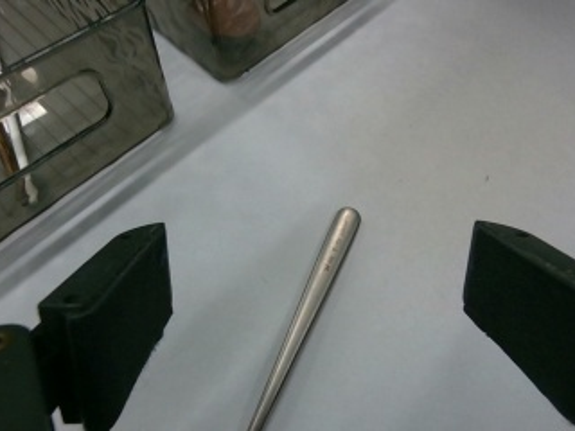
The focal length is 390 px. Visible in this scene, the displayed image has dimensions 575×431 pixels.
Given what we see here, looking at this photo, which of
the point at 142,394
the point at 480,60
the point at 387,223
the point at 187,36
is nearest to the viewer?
the point at 142,394

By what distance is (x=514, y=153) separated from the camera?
9.01 inches

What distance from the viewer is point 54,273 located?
0.184 meters

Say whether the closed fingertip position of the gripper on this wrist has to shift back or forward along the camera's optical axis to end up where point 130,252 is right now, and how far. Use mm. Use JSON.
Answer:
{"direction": "back", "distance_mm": 33}

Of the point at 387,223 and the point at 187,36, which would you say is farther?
the point at 187,36

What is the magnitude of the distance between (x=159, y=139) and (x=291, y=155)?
0.076 metres

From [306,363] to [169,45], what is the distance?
0.211 meters

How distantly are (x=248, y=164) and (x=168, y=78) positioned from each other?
0.081 metres

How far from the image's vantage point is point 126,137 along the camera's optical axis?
0.673ft

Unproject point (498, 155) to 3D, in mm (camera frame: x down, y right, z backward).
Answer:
(-35, 124, -227)

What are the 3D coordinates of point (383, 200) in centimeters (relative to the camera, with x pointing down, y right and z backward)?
(-0.8, 5.2, -21.1)

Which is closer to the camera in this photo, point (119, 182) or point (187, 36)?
point (119, 182)

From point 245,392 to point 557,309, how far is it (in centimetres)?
13.1

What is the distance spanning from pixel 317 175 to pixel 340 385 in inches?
4.23

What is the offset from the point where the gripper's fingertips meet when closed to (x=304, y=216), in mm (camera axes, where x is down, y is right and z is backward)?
(-7, -1, -91)

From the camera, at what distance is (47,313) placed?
0.207 ft

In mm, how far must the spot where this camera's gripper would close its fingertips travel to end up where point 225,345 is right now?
88

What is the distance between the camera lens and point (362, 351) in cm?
17.7

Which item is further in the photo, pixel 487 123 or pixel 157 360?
pixel 487 123

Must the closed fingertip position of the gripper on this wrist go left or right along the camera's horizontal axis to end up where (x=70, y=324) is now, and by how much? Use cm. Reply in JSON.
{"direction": "left", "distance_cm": 4.4}

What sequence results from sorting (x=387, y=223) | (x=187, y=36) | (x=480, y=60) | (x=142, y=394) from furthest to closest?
(x=480, y=60) > (x=187, y=36) > (x=387, y=223) > (x=142, y=394)

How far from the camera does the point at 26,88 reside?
0.476 feet

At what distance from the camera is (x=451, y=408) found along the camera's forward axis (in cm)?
16.8

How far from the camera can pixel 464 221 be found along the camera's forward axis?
0.681ft

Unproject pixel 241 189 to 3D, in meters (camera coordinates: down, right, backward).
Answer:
(-0.014, -0.025, -0.210)

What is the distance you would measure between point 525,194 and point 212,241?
6.83 inches

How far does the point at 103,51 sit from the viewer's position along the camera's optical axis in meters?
0.160
